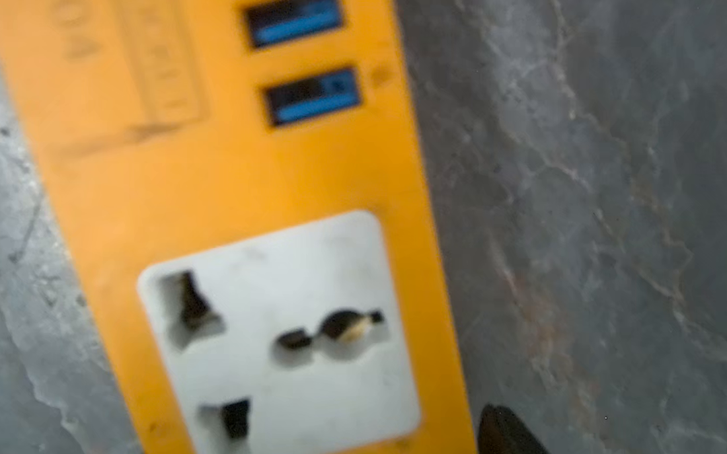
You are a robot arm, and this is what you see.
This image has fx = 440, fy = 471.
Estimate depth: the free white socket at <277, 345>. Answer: Roughly 0.07 m
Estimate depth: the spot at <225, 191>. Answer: Roughly 0.06 m
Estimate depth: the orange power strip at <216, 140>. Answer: Roughly 0.06 m
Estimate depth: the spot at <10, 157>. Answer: Roughly 0.08 m
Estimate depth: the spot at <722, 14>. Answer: Roughly 0.09 m
